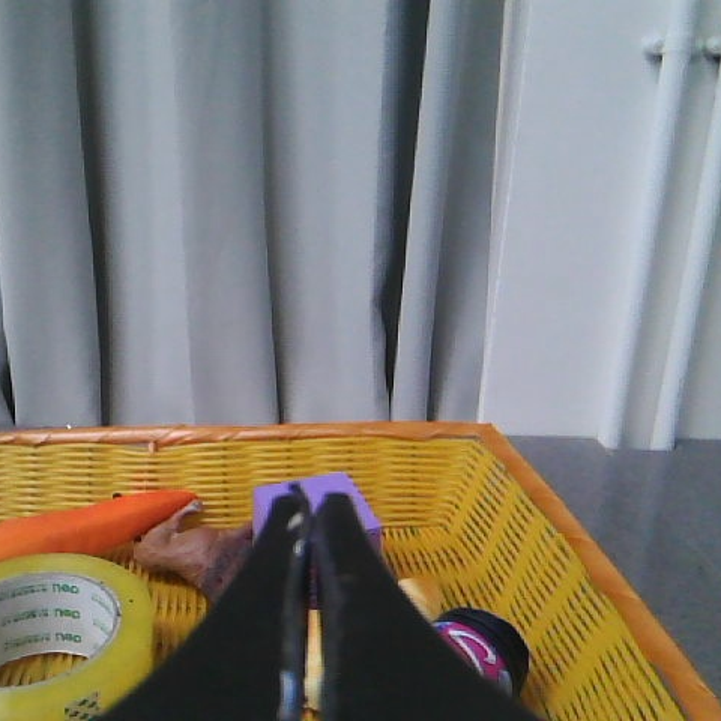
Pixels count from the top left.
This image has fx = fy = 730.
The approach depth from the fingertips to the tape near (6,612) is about 8.1 in.
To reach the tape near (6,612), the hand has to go left.
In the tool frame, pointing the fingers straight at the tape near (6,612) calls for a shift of 5.9 in to the left and 7.3 in down.
